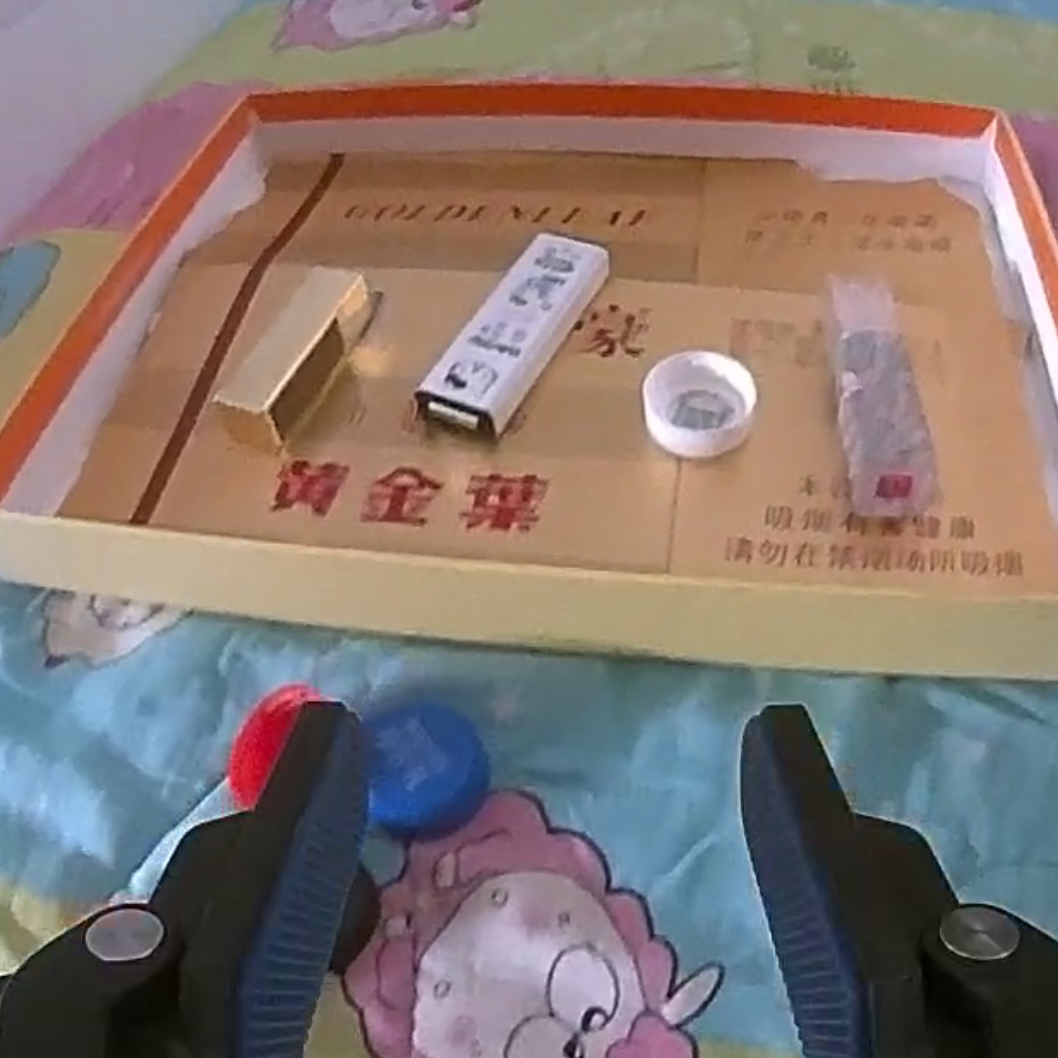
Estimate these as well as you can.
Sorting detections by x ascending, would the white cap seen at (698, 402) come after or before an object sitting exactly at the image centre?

after

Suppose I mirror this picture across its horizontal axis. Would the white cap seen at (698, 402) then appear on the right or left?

right

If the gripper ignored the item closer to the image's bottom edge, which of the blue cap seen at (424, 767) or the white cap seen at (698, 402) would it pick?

the white cap

